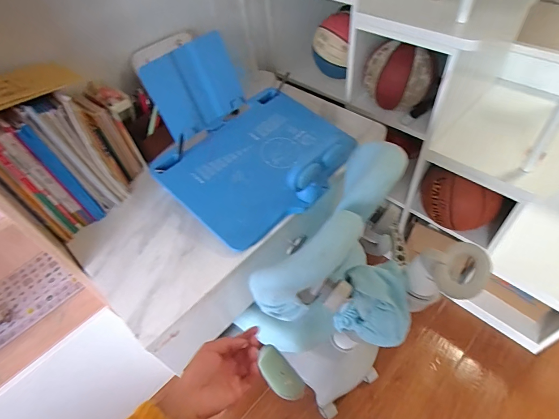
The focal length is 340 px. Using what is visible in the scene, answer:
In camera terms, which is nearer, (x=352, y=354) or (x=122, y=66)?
(x=122, y=66)

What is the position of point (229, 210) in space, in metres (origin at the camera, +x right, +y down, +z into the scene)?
(-0.118, 0.002, 0.802)

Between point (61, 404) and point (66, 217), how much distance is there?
48.8 cm

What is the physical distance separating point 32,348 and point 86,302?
158mm

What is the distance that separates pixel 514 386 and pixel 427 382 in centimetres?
28.4

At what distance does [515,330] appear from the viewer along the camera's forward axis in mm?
1225

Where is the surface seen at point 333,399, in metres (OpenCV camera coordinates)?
(0.178, 0.631, 1.134)

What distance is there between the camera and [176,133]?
0.859 metres

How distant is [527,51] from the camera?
1122 millimetres

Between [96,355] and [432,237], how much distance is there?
3.529 feet

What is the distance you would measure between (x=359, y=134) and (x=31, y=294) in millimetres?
1020

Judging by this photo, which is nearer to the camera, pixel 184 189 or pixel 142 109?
pixel 184 189

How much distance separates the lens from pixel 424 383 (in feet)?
3.937

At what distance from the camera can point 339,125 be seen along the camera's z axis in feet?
3.146

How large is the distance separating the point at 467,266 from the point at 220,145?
62.7 centimetres

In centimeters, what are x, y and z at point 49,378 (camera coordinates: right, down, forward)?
(-57.7, 42.6, 85.5)

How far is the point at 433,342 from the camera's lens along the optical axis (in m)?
1.289

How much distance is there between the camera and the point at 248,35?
104.8 cm

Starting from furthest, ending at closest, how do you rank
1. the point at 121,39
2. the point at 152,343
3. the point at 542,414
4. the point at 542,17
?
the point at 542,17
the point at 542,414
the point at 121,39
the point at 152,343

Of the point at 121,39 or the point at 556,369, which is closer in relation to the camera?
the point at 121,39

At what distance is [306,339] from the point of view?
36.42 inches

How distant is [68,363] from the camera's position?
875 millimetres

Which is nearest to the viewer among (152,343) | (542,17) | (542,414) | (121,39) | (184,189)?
(152,343)
